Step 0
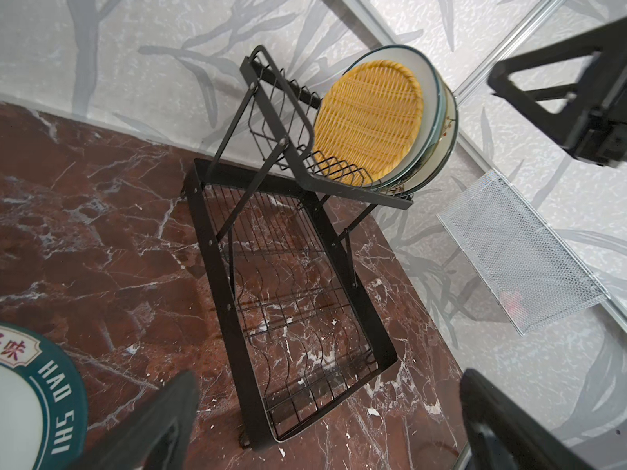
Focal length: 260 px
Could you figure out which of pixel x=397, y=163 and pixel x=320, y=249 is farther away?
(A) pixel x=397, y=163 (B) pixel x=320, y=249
B
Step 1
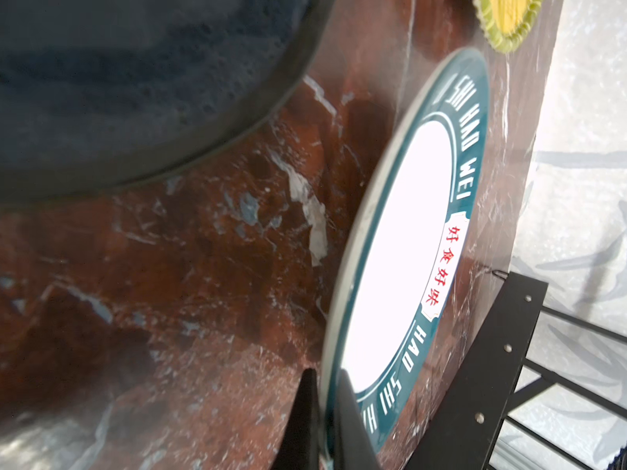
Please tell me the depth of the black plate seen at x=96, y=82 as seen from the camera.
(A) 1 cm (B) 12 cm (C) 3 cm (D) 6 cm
D
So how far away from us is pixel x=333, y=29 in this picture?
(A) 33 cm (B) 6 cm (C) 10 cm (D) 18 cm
C
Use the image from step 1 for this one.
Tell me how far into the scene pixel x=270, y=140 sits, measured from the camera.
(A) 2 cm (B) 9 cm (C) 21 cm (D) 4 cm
B
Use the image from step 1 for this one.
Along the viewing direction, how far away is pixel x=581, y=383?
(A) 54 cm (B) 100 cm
A
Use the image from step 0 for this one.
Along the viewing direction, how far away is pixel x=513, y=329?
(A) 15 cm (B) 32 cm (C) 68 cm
C
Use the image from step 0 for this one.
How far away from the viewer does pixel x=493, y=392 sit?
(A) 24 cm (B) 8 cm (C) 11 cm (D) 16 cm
B
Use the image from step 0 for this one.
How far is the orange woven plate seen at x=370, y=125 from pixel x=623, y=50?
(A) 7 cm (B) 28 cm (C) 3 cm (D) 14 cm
B
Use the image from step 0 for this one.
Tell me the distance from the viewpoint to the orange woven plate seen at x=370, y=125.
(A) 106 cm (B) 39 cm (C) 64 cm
B
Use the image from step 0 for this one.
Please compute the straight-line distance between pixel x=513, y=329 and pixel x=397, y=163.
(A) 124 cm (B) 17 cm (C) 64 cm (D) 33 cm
C
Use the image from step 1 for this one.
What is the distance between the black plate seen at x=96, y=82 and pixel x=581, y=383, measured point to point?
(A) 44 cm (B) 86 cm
B
